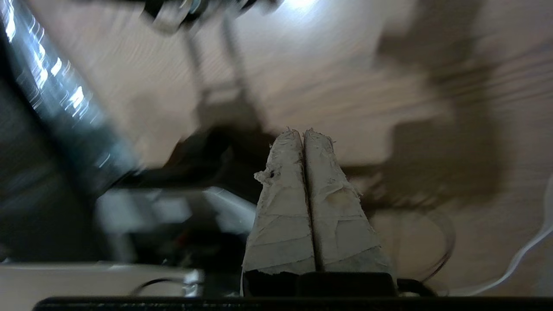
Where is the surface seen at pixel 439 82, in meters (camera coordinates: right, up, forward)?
(0.302, 0.137, 0.516)

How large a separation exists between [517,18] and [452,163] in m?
0.28

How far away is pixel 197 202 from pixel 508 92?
0.58 m

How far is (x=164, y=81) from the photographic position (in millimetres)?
639

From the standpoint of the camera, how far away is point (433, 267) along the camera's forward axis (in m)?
0.79

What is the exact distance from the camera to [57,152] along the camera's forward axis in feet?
2.35

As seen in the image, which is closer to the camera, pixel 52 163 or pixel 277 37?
pixel 277 37

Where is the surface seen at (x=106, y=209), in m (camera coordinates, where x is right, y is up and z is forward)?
(-0.317, -0.100, 0.512)

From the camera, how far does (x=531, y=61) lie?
46.9cm

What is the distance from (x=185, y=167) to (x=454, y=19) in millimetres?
553

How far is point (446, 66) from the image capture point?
0.50 meters

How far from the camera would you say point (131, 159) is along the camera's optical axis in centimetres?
78.2

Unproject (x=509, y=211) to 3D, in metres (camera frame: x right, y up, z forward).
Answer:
(0.530, -0.128, 0.629)

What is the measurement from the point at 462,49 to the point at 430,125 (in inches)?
5.85

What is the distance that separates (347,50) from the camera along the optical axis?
52.3 cm

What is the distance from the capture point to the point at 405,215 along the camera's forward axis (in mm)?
694

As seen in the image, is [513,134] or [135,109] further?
[135,109]

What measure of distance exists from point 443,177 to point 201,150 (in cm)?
54.0

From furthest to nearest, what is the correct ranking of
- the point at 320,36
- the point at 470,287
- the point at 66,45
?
1. the point at 470,287
2. the point at 66,45
3. the point at 320,36

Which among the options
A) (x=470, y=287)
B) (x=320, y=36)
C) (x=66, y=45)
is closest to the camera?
(x=320, y=36)

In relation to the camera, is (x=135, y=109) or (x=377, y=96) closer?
(x=377, y=96)

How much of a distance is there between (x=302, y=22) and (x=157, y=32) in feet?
1.02

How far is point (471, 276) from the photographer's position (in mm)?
778
